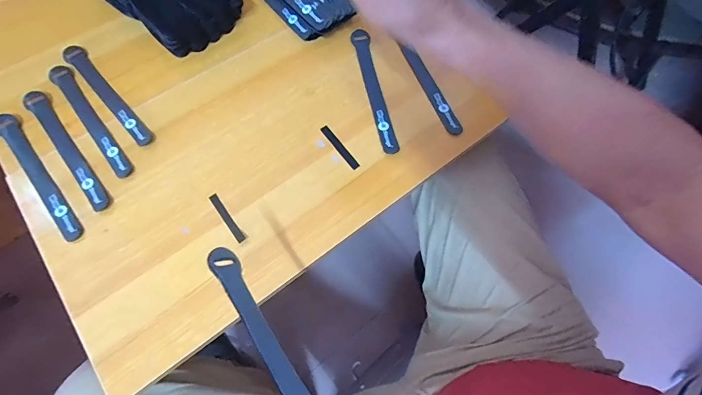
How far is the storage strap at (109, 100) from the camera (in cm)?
46.9
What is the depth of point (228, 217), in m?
0.407
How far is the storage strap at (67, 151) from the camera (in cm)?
43.8
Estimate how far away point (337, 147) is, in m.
0.445
